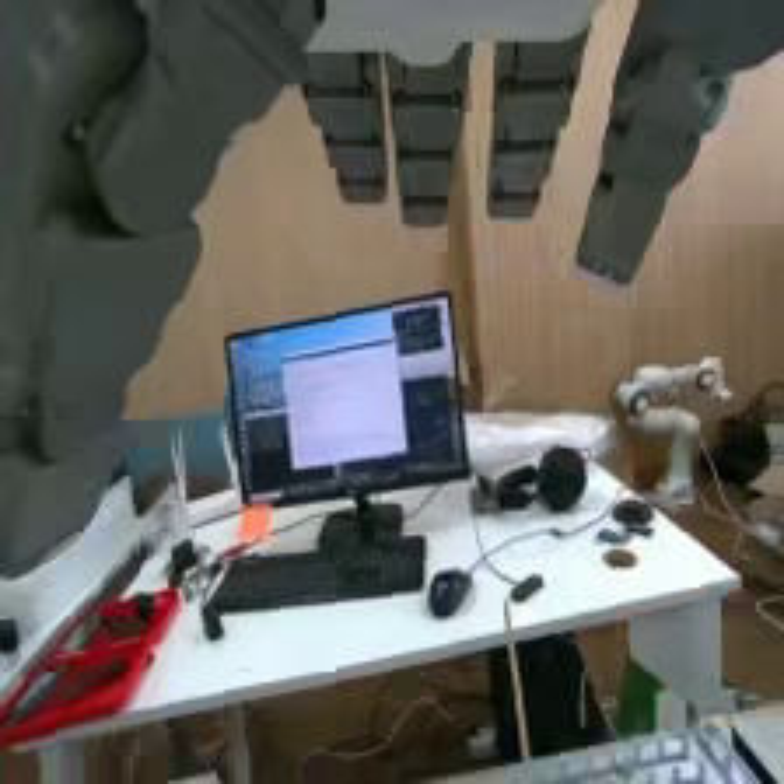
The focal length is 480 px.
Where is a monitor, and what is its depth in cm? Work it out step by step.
Location: (351, 393)
Edges: (237, 431), (460, 409)
Size in the image = sqrt((460 - 237)**2 + (431 - 409)**2) = 224 px
True size ~ 53.0 cm
Depth = focal length * true size / size in the image = 480 * 53.0 / 224 = 113.6 cm
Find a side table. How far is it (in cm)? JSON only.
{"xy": [281, 656], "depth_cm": 81.3}
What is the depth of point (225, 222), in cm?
265.8
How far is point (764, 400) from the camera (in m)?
2.873
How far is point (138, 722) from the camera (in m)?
0.755
